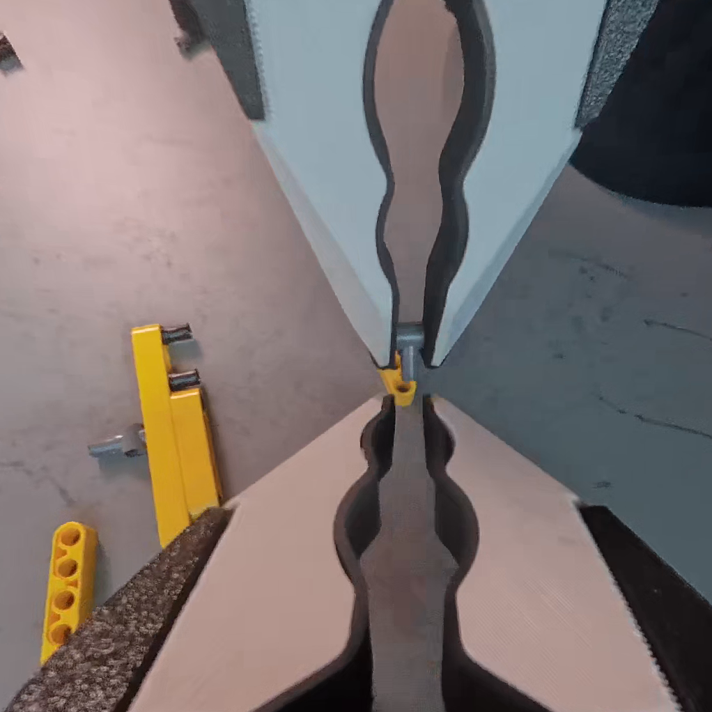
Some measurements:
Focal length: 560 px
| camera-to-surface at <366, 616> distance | 7.2 cm |
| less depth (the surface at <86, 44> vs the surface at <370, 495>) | The surface at <370, 495> |
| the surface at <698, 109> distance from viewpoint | 20.9 cm |
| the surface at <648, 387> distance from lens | 17.6 cm |
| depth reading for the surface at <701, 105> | 21.0 cm |
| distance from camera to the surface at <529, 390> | 17.6 cm |
